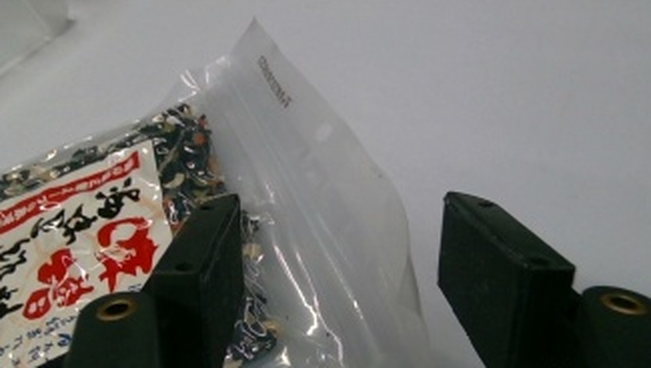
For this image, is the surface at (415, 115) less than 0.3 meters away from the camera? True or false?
True.
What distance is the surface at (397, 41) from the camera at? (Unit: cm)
23.7 centimeters.
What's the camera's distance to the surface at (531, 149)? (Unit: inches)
6.6 inches.
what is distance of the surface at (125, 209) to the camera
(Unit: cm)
16.6 centimeters.
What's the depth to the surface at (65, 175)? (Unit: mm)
188 millimeters.
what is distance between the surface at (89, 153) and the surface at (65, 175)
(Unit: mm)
15 millimeters.
